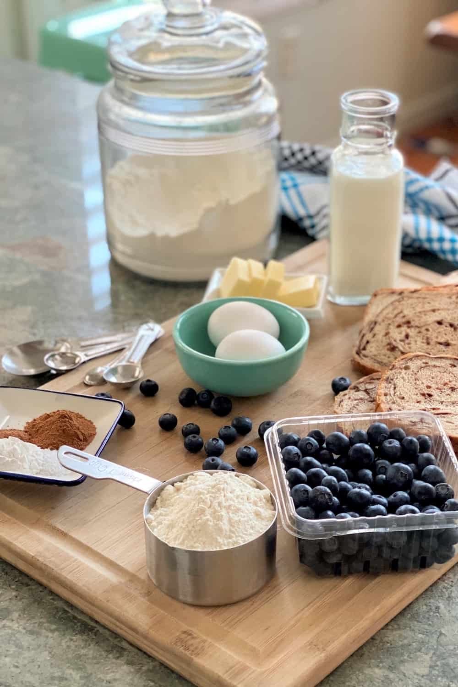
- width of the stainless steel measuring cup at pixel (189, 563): 9.2 cm
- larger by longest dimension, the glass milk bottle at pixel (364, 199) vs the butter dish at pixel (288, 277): The glass milk bottle
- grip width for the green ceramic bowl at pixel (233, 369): 10.0 cm
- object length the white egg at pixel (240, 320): 5.4 cm
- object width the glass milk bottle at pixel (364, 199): 6.0 cm
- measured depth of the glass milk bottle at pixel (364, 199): 115.4 cm
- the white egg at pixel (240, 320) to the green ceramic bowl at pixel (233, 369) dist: 6.3 cm
